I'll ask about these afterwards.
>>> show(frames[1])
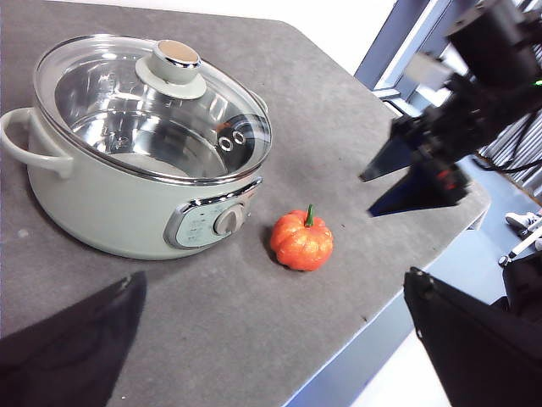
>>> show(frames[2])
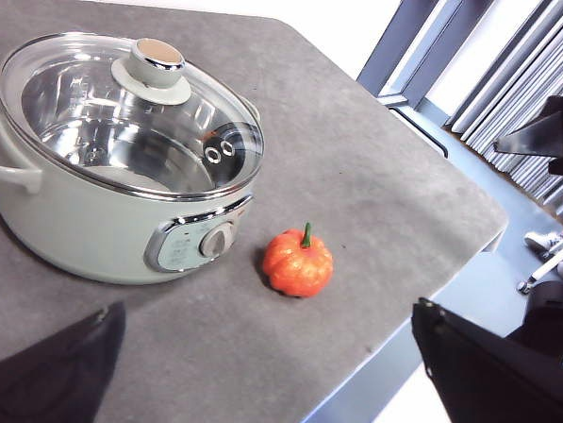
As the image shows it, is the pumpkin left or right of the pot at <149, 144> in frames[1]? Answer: right
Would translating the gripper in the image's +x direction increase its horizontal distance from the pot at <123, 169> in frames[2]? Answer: yes
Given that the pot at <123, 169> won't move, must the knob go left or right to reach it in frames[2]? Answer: left
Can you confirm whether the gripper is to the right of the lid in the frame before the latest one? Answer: yes
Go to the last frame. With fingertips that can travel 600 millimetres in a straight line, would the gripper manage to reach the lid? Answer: yes
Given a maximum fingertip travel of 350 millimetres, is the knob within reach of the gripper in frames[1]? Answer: yes
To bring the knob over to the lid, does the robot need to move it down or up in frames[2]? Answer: up
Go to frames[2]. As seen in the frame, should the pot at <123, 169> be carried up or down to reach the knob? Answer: down
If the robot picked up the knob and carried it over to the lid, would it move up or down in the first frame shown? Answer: up
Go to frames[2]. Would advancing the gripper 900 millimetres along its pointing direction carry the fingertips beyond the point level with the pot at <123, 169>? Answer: yes
